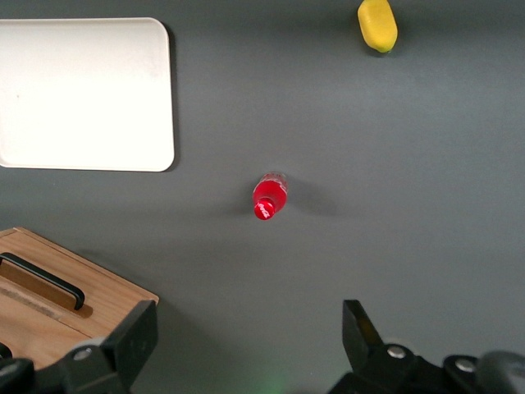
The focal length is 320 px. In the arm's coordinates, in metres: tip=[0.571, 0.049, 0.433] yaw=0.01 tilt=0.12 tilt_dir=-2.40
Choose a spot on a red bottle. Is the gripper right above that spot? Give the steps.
Red bottle: at (271, 192)
Spot straight below the gripper: (280, 185)
Offset right in the image ~ -0.011 m
Offset up in the image ~ -0.003 m
Image right, in the arm's axes = (cos(yaw), sin(yaw)) = (cos(0.01), sin(0.01)) = (1.000, 0.010)
Image up, in the arm's axes = (-sin(yaw), cos(yaw)) = (-0.010, 1.000)
Move = offset right * image right + offset up * image up = -0.011 * (1.000, 0.010) + (-0.003) * (-0.010, 1.000) = (-0.011, -0.003) m
Target = tip + move = (0.571, 0.049) + (-0.011, -0.003) = (0.560, 0.046) m
Length of the move = sqrt((-0.011)**2 + (-0.003)**2) = 0.011 m
Lined up (within 0.02 m)? 0.011 < 0.02, so yes
